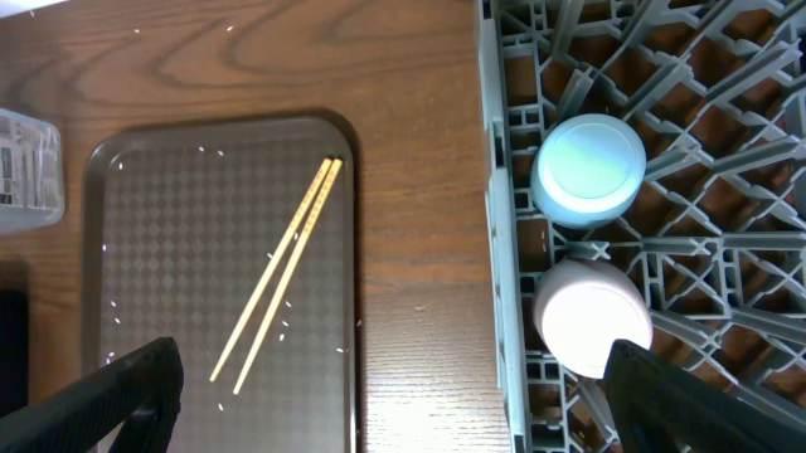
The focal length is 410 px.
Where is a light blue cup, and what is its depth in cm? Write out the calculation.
Pixel: (588, 167)
Edges: (539, 152), (637, 191)
Span in pixels = √((637 − 539)² + (191 − 152)²) = 105 px
Actual span ≈ 5.7 cm
Distance = focal length × actual span ÷ span in pixels = 410 × 5.7 ÷ 105 = 22.3 cm
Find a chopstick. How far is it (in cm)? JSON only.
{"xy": [336, 162], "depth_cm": 37.2}
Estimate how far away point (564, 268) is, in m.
0.267
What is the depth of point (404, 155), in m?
0.364
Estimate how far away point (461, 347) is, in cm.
34.5
